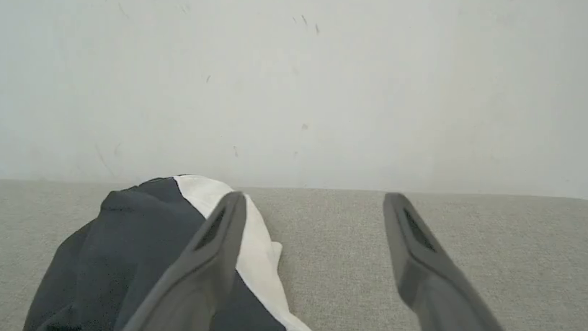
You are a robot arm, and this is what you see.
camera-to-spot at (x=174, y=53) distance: 0.564 m
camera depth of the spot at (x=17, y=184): 0.548 m
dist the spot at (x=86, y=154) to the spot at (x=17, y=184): 0.147 m
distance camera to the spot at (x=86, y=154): 0.685 m
